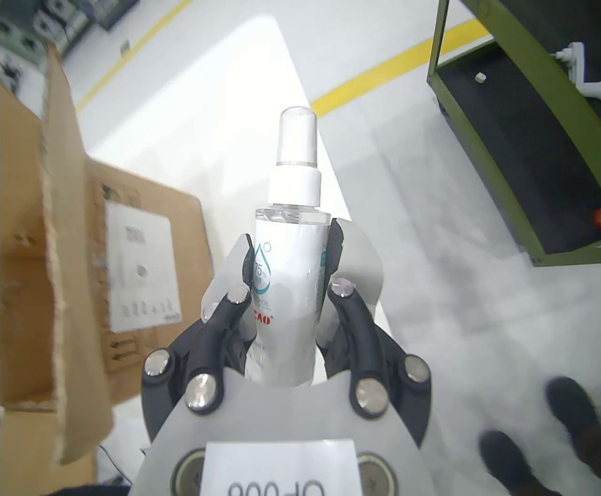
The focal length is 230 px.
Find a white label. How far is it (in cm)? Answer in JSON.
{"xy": [141, 260], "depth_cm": 23.3}
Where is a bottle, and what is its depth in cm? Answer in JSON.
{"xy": [291, 235], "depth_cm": 10.1}
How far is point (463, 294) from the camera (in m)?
0.713
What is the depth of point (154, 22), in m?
1.599
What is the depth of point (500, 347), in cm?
65.8
